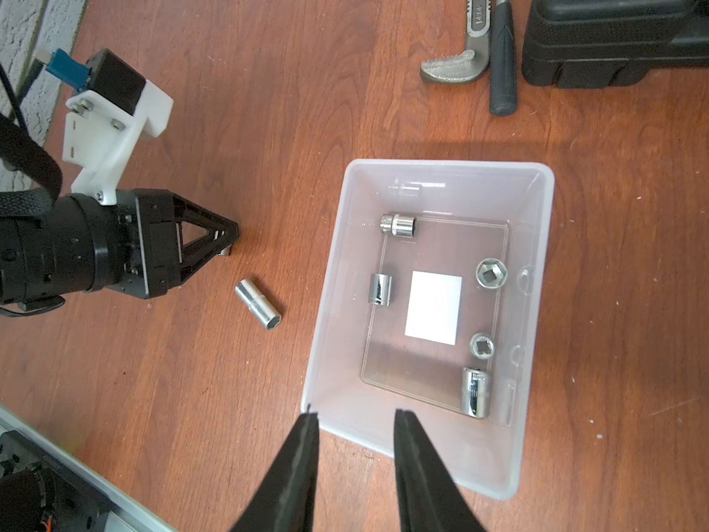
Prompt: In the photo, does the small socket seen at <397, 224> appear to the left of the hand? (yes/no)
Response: no

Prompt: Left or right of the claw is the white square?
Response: right

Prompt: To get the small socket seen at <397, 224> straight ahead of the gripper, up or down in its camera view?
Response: up

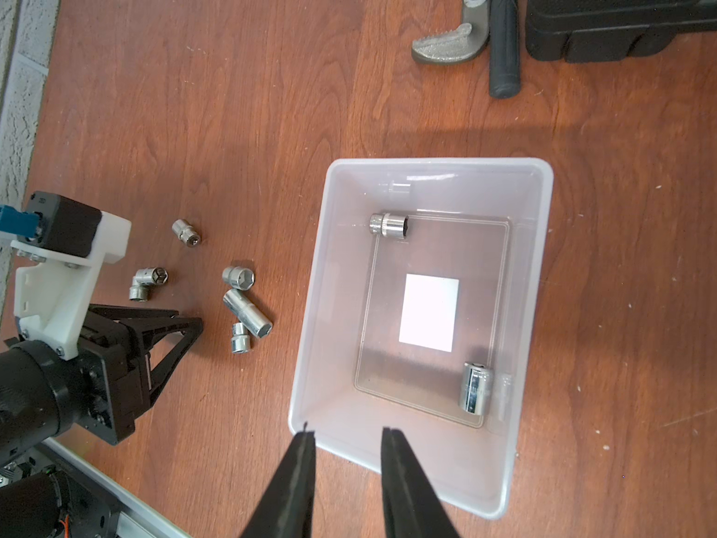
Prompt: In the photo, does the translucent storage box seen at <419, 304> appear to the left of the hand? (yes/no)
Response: no

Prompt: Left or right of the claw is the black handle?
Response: right

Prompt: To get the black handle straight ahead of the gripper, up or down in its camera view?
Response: up

